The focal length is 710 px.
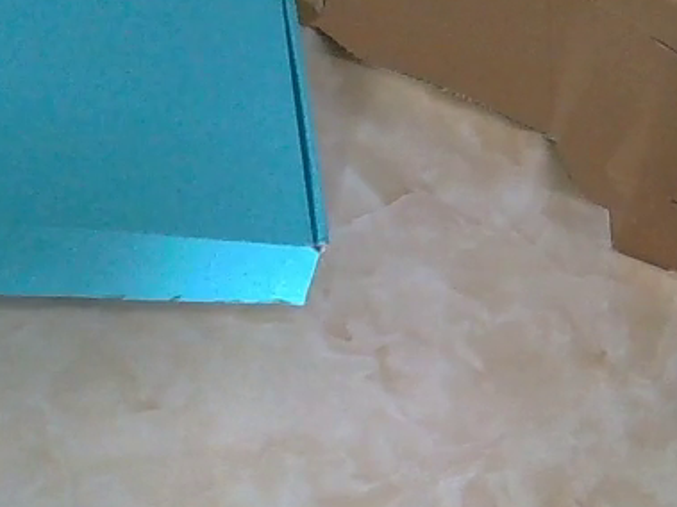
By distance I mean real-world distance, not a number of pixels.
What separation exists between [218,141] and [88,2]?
68mm

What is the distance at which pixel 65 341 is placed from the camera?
0.820 feet

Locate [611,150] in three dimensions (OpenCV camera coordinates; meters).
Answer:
(0.172, -0.064, 0.437)

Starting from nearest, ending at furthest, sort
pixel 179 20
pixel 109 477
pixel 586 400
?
pixel 109 477
pixel 179 20
pixel 586 400

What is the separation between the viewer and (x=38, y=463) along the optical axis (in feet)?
0.753

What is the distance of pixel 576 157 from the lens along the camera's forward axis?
1.355ft

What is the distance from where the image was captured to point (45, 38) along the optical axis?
254 mm

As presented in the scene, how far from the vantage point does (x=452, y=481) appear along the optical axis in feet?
0.961

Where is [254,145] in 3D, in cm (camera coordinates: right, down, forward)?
(-3.1, -4.0, 27.3)

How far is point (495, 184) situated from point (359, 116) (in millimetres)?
84

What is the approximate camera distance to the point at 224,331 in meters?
0.277

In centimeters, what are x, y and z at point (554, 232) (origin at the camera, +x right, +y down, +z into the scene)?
(12.1, -1.1, 38.7)

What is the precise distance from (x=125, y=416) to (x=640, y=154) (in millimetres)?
360

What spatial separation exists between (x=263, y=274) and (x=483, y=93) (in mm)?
196

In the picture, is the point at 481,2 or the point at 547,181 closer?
the point at 547,181

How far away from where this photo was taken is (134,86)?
0.262m

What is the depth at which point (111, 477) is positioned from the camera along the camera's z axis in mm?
237

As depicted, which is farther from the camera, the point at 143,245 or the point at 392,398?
the point at 392,398

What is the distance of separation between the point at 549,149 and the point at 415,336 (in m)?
0.166

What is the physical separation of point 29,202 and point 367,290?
0.472ft

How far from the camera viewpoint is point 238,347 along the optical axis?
27.7 cm

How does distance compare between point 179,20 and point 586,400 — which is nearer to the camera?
point 179,20

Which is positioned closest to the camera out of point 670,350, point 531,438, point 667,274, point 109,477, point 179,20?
point 109,477
